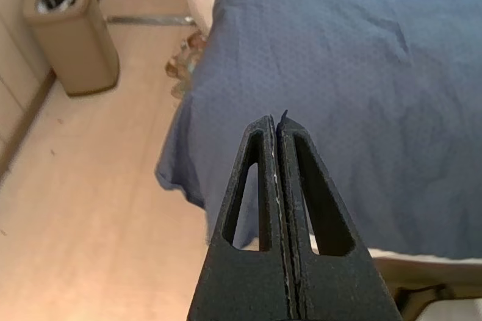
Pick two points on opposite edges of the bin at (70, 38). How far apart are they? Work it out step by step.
True size: about 20.6 cm
Edges: (43, 49), (107, 24)
Apparent size = sqrt((107 - 43)^2 + (49 - 24)^2) = 69 px
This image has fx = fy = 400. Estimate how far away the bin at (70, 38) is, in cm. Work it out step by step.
Distance from the camera = focal length * true size / apparent size = 400 * 20.6 / 69 = 119.4 cm
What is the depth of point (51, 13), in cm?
112.9
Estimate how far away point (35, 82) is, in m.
1.298
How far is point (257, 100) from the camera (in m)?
0.392
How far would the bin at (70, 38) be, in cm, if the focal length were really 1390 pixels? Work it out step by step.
Distance from the camera = focal length * true size / apparent size = 1390 * 20.6 / 69 = 415.0 cm
